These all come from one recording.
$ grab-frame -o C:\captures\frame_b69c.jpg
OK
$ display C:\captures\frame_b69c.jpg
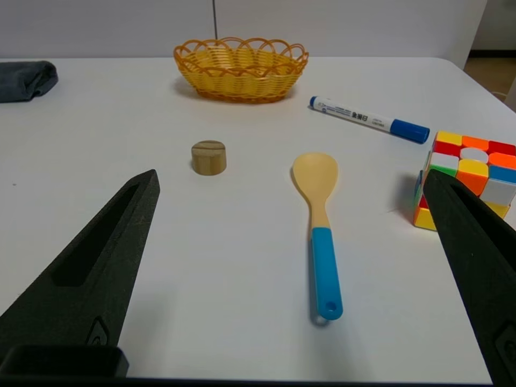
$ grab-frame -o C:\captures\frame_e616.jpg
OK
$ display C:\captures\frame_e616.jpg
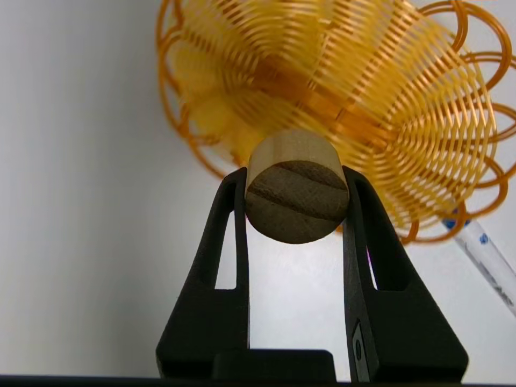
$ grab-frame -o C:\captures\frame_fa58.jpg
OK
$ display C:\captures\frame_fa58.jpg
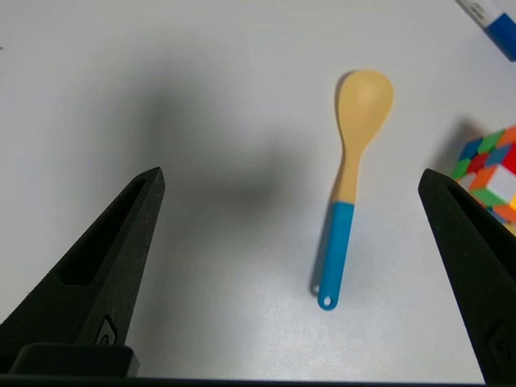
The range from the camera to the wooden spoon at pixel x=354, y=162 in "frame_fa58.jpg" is 26.2 cm.
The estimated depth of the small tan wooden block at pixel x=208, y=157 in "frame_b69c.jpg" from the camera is 31.9 cm.
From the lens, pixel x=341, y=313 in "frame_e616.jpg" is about 23.0 cm away.
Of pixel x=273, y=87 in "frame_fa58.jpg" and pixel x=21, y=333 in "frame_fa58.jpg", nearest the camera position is pixel x=21, y=333 in "frame_fa58.jpg".
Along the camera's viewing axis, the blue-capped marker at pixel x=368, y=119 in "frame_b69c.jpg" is 39.5 cm out.
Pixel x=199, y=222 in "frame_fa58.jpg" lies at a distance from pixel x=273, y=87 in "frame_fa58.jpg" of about 11.7 cm.
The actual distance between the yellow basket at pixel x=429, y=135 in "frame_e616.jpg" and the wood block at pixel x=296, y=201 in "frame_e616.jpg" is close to 11.8 cm.
